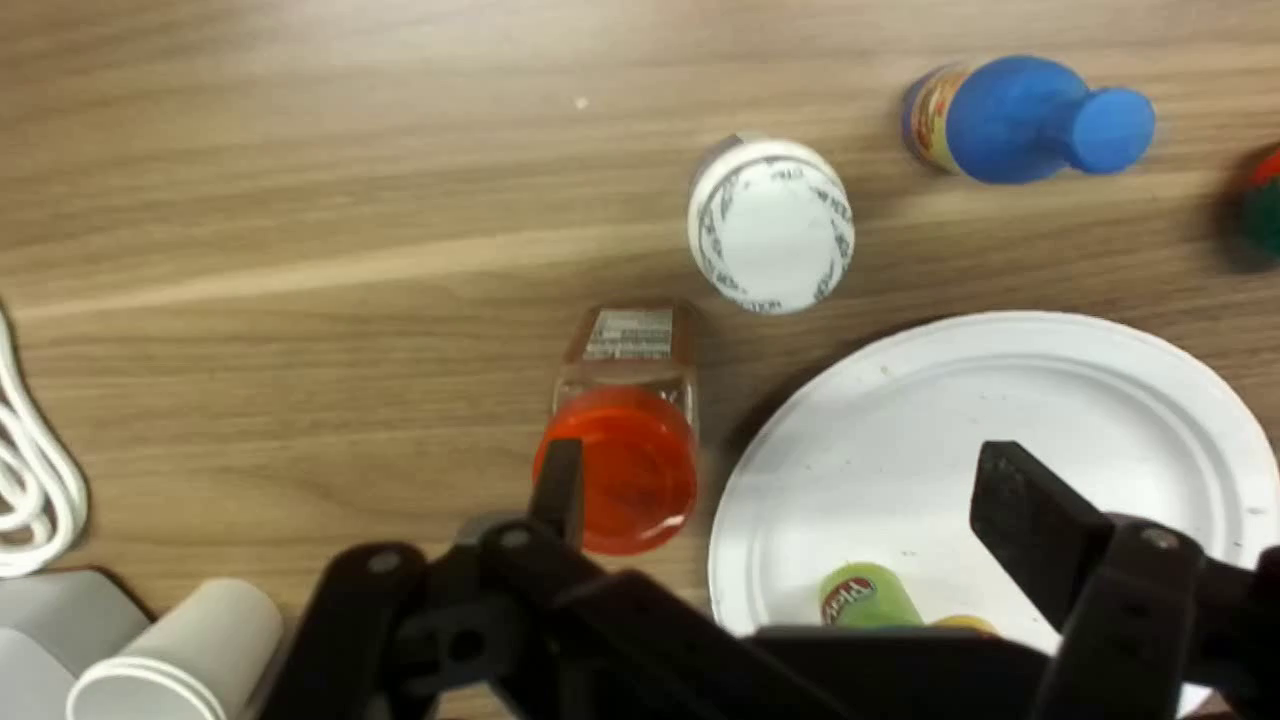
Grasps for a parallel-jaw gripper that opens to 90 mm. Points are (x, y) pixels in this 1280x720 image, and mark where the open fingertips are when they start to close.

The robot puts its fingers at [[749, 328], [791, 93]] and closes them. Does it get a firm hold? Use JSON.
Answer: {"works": true}

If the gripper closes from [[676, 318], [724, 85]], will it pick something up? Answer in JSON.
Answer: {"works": false, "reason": "blocked"}

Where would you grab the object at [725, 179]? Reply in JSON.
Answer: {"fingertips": [[674, 270], [863, 159]]}

